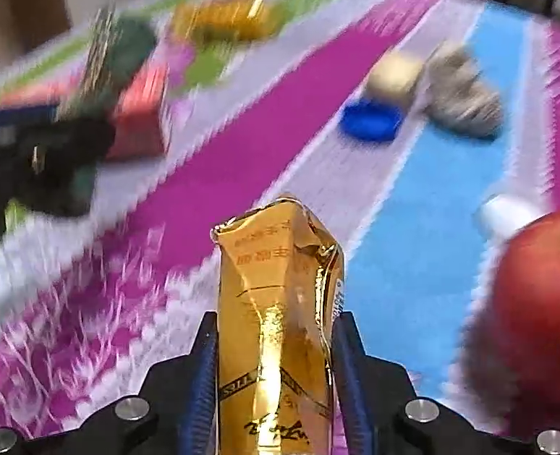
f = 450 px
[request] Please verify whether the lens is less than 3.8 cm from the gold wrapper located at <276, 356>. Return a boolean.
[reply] False
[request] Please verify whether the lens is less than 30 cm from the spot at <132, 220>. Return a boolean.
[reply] True
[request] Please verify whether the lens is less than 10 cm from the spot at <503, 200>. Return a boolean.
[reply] False
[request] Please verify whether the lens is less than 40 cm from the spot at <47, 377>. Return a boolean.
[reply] True
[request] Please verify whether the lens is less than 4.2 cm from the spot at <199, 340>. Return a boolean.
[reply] False
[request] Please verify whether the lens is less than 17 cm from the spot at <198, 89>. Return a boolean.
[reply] False
